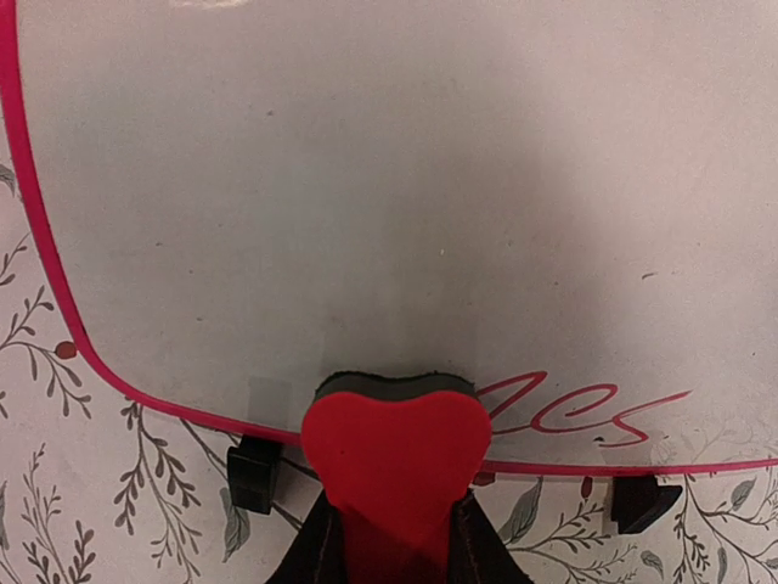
Prompt: Sideways, where's the whiteboard seen at <366, 219> compared to the fingertips? Use millimeters. Just the number. Count right as positive.
Response: -5

Prompt: How would you describe where the red eraser seen at <395, 444> is, relative to the fingers, on all three gripper axes? Use millimeters. Just the number. Count right and down and forward as positive.
Response: [0, -25, -3]

Prompt: How much higher or lower than the tool line is the whiteboard seen at <366, 219>, as seen by the wrist camera? Use millimeters. Just the number. Use signs: + is down.
Response: -70

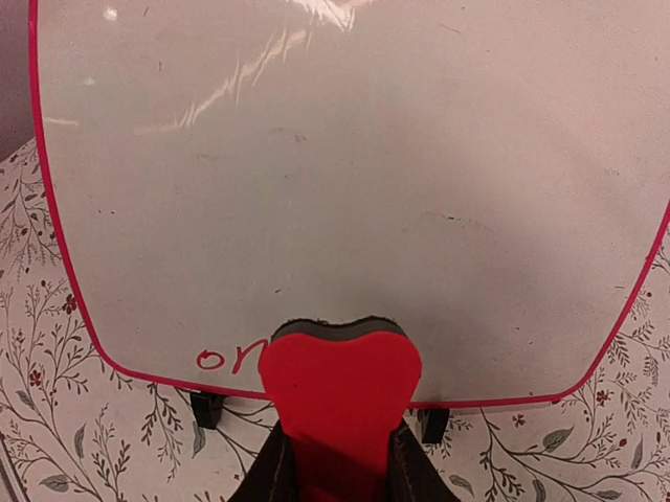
Prompt: How would you describe where the board seen at <345, 188> is, relative to the fingers, on all three gripper axes? Use millimeters. Just the number. Count right and down and forward as positive.
Response: [2, -50, 70]

Prompt: How much higher or lower than the tool line is the eraser seen at <340, 382>, as seen by the wrist camera? Use millimeters. Just the number. Count down as positive.
Response: -25

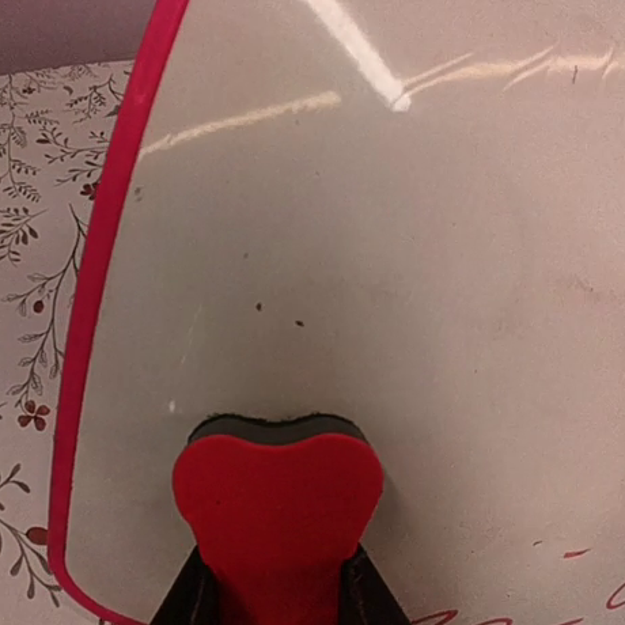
Prompt: How would you describe where the single red eraser seen at <277, 496> is, relative to the fingers, on all three gripper axes? Use millimeters. Just the number. Count right and down and forward as positive.
Response: [-1, -26, -4]

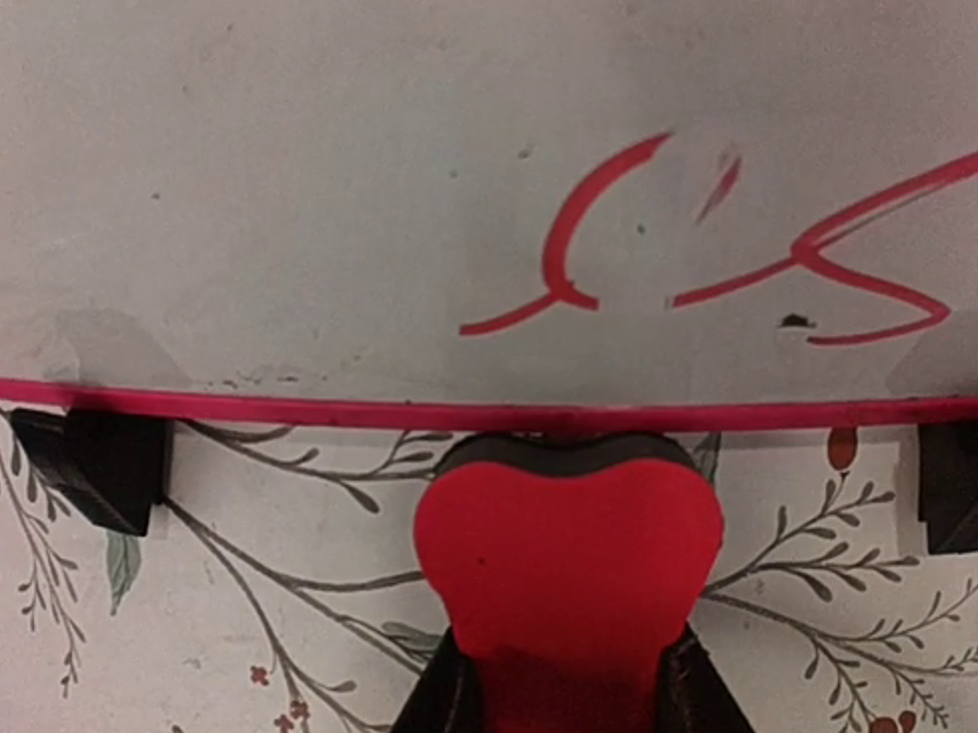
Prompt: How would you describe where the red heart-shaped eraser seen at <568, 573> is, relative to the fingers, on all three gripper axes? Use millimeters. Just the number. Positive means right and down and forward.
Response: [0, -24, -6]

